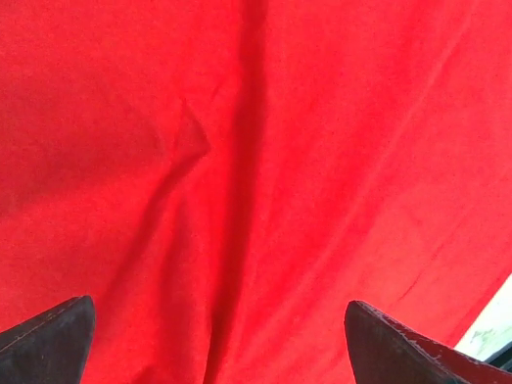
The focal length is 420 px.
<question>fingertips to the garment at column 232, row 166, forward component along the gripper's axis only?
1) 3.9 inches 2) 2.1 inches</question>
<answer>1)</answer>
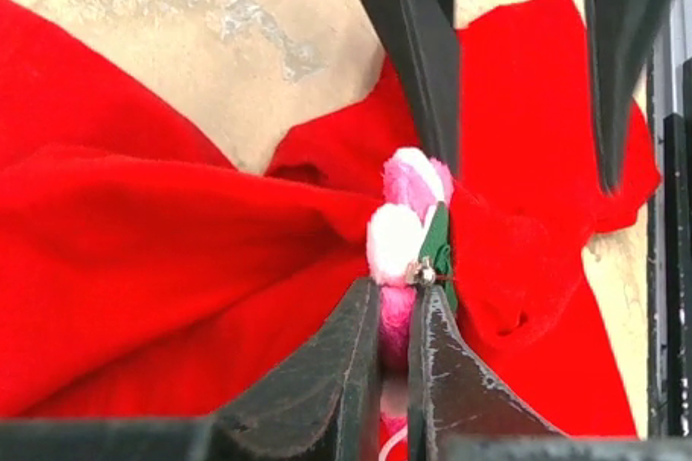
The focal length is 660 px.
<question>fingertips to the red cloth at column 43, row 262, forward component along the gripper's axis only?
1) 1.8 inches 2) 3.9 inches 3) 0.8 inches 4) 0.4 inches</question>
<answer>1)</answer>
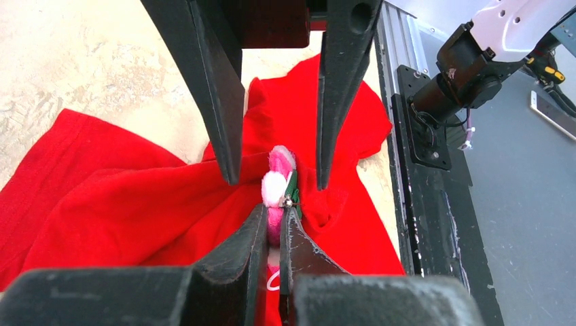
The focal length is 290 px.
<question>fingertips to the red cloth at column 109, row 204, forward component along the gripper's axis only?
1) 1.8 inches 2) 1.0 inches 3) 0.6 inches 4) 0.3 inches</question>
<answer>1)</answer>
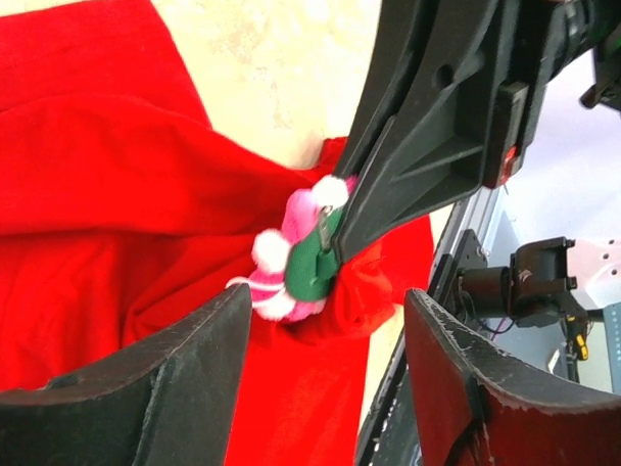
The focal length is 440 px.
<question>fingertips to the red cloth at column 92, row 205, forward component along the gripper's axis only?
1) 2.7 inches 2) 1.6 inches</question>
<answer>1)</answer>
